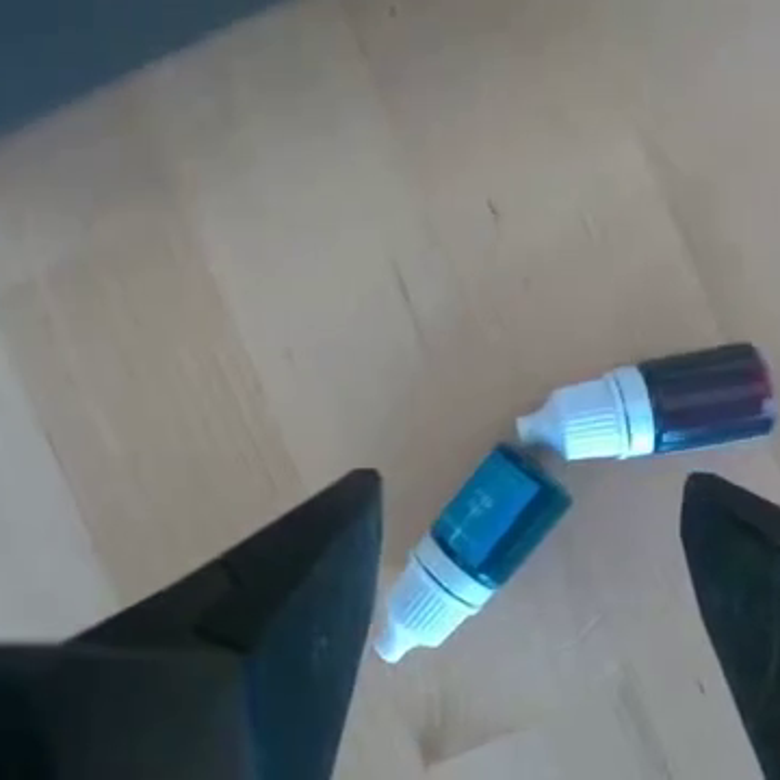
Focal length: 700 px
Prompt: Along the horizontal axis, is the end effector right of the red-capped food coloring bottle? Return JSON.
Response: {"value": false}

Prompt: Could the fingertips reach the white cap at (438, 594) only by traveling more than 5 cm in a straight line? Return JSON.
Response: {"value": false}

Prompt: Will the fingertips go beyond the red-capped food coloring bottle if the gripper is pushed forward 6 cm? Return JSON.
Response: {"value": true}

